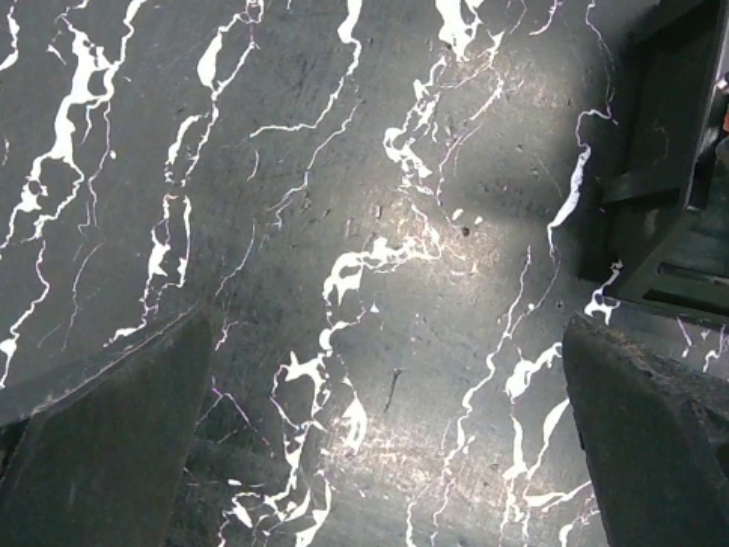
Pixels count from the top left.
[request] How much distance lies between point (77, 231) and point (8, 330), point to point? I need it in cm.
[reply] about 5.6cm
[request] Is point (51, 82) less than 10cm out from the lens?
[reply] no
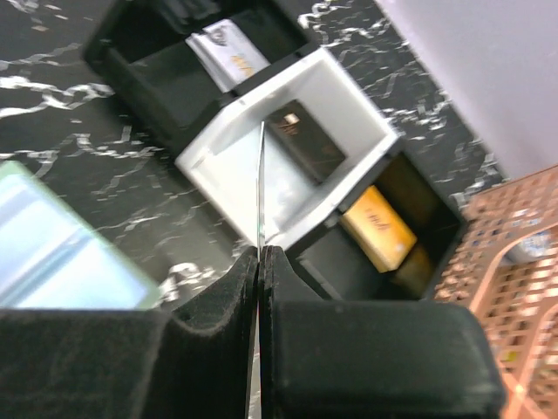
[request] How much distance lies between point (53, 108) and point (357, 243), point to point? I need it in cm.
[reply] about 31.9cm
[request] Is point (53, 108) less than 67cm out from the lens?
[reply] yes
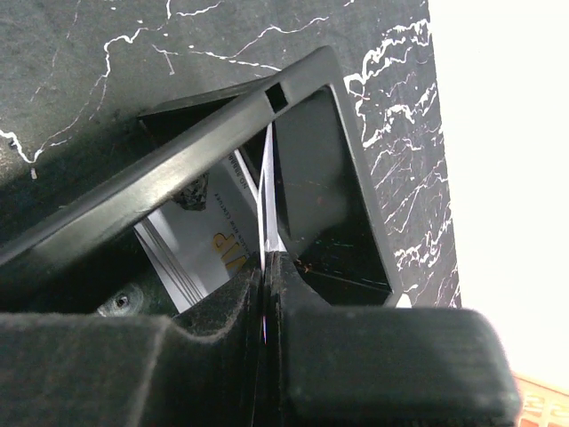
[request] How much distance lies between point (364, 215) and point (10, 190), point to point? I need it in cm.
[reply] about 13.0cm
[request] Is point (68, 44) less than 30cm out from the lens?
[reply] yes
